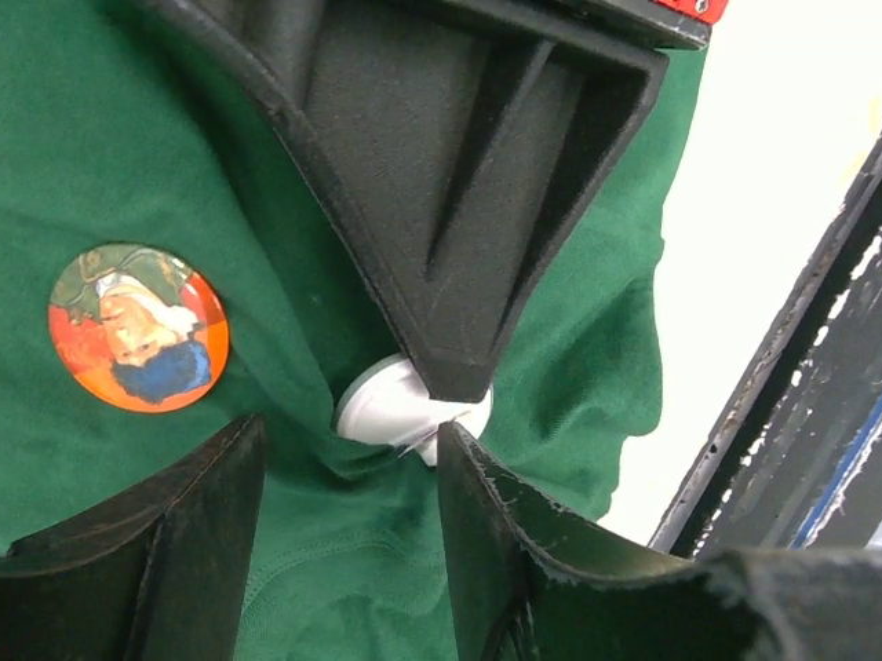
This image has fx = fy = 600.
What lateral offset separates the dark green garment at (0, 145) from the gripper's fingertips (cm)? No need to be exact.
7 cm to the left, roughly.
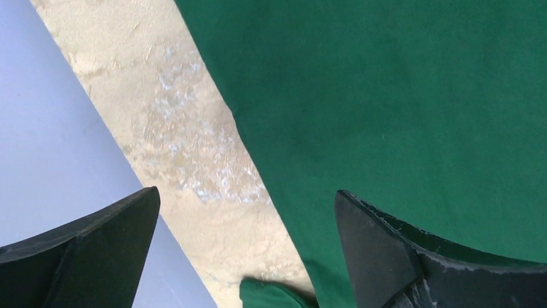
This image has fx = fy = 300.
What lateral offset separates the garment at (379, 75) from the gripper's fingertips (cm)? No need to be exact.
7 cm to the right, roughly.
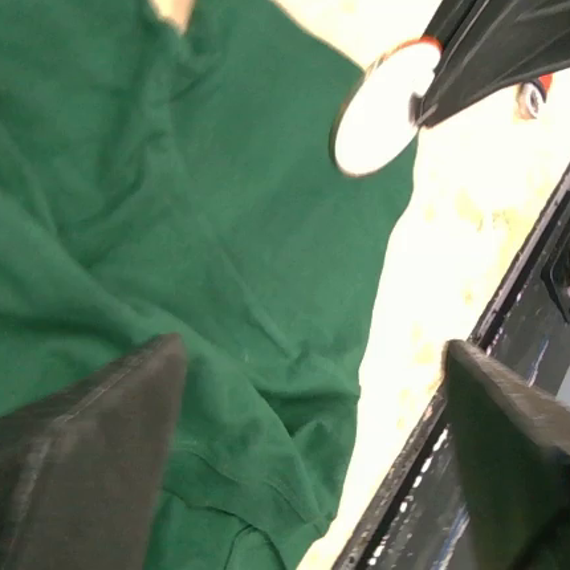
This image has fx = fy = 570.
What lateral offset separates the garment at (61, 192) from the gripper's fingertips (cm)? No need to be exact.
11 cm to the left, roughly.
